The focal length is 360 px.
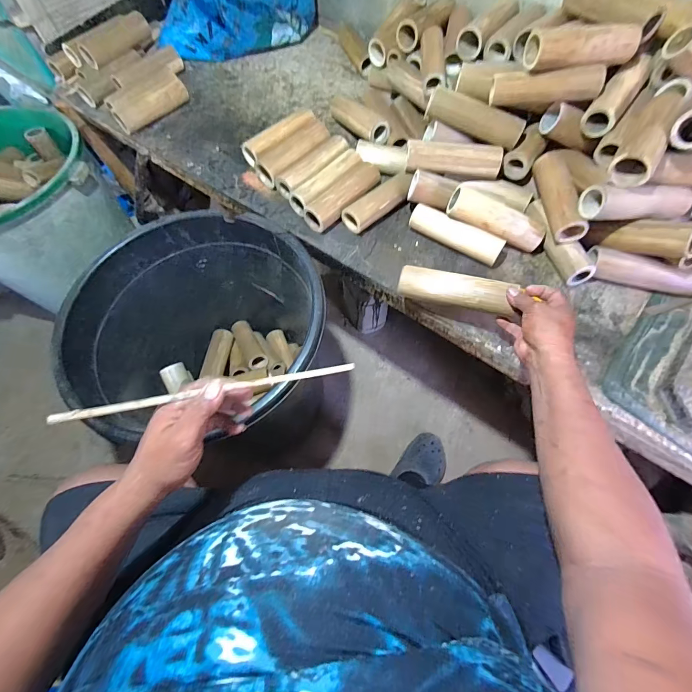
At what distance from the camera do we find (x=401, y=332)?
3.901 feet

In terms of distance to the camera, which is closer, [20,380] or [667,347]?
[667,347]

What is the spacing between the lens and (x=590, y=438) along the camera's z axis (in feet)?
1.306

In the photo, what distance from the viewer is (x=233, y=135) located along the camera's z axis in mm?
857

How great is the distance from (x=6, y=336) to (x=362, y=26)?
61.91 inches

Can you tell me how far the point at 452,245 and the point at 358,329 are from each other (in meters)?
0.549

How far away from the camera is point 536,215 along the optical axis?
0.691 meters

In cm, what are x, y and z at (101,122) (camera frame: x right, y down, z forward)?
(-64.1, -58.6, 93.3)

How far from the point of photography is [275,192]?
77.3cm

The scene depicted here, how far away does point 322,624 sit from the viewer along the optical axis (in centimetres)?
26.0

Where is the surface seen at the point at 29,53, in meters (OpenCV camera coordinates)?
(-0.847, -0.783, 0.951)

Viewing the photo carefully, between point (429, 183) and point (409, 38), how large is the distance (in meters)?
0.430

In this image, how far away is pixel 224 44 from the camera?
96.6 cm

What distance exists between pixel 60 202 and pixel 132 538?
0.920 m

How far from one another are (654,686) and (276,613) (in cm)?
24.7

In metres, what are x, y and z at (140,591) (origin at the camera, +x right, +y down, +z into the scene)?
(-0.177, 0.211, 0.310)

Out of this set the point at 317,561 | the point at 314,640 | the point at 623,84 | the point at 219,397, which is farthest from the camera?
the point at 623,84

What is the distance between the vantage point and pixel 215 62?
100.4cm

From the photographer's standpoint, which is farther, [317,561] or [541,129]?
[541,129]

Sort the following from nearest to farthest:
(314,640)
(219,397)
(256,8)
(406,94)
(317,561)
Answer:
(314,640)
(317,561)
(219,397)
(406,94)
(256,8)

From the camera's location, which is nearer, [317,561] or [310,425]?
[317,561]

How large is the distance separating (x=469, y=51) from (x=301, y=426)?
964 mm

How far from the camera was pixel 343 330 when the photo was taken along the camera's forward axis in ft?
3.955
